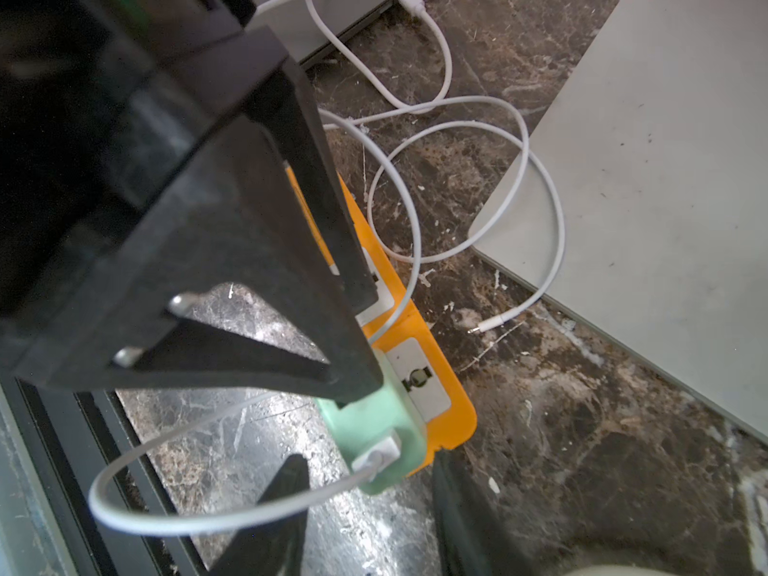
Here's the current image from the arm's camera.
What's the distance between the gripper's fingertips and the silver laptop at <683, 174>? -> Close to 20.7 cm.
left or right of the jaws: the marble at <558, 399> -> Hmm, right.
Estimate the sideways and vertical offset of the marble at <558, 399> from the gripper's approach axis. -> Aligning the claw with the marble at <558, 399> in the tool frame takes 9.6 cm to the right and 3.5 cm down.
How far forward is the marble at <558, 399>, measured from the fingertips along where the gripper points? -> The marble at <558, 399>: 6.2 cm.
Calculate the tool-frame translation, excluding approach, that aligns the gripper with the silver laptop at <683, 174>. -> Move the gripper 16.2 cm to the right and 6.1 cm up.
